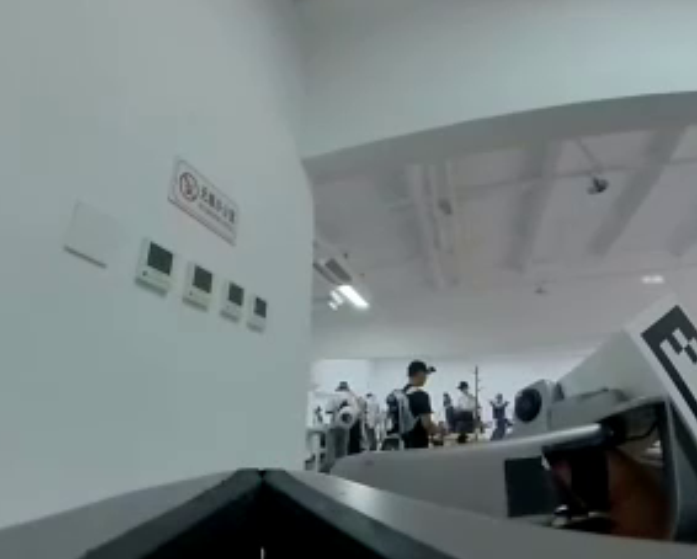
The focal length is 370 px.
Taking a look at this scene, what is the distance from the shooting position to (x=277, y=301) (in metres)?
1.044

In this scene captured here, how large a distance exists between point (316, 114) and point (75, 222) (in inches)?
44.04

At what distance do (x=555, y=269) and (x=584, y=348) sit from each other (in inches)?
39.49

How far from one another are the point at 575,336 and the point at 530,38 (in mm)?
4091

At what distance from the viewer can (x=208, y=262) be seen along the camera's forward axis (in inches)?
29.85

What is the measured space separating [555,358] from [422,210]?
2.507 metres

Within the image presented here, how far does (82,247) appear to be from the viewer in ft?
1.511

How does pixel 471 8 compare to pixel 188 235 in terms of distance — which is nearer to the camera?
pixel 188 235

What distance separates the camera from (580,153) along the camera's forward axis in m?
2.713

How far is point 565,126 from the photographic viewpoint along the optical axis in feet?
3.840

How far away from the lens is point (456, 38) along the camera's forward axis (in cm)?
127.9

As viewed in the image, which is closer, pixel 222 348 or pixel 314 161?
pixel 222 348

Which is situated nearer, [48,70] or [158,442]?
[48,70]

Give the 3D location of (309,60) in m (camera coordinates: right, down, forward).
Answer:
(-0.134, -0.949, 1.487)

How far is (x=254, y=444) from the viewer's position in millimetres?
858

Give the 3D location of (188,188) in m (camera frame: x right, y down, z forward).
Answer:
(-0.329, -0.197, 0.720)

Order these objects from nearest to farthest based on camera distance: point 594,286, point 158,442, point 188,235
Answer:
point 158,442 → point 188,235 → point 594,286

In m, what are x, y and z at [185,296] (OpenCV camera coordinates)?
(-0.316, 0.033, 0.679)

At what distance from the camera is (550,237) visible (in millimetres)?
3944

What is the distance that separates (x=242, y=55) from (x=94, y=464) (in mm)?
1133

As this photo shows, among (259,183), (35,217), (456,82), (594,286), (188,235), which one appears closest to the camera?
(35,217)

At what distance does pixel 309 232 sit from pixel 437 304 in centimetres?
369.2

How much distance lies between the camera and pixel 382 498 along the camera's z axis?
9.0 cm
